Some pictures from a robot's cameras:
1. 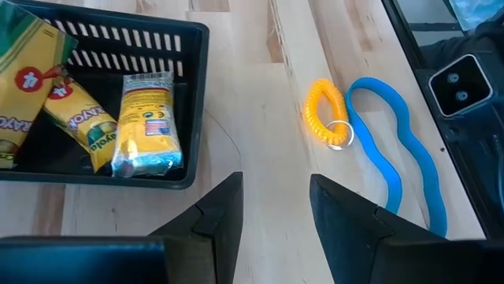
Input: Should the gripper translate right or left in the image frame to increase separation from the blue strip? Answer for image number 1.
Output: left
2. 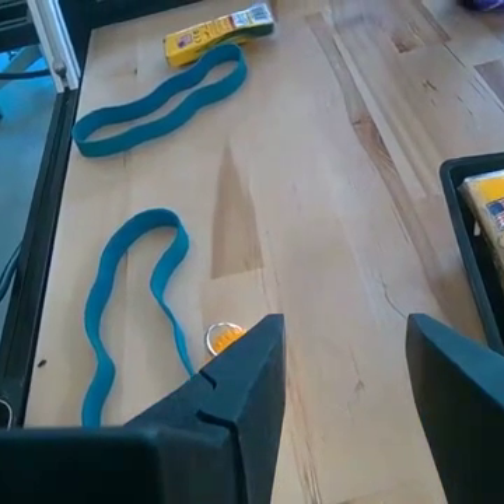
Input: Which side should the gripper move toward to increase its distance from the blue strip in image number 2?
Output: right
